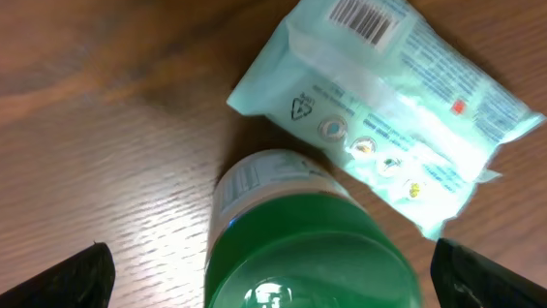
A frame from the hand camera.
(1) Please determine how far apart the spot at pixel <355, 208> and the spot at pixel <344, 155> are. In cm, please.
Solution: 5.3 cm.
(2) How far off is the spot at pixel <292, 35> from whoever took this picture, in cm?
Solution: 13.6 cm.
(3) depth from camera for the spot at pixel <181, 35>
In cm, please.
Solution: 14.3 cm.
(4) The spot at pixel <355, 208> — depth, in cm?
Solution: 10.1 cm.
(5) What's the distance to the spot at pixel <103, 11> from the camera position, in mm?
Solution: 135 mm.
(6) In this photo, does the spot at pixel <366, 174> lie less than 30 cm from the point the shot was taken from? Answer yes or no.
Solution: Yes.
